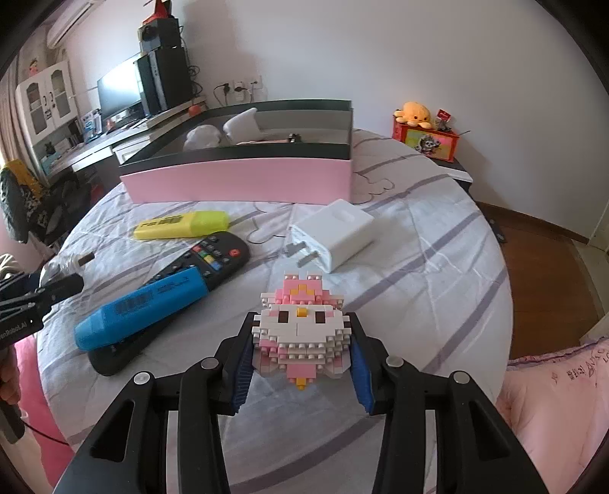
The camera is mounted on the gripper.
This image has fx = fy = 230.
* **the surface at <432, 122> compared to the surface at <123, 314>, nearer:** surface at <123, 314>
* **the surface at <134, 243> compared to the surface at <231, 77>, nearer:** surface at <134, 243>
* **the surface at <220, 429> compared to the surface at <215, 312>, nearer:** surface at <220, 429>
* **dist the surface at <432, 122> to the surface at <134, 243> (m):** 1.257
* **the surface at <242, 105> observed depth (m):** 0.340
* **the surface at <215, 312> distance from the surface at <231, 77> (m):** 1.384
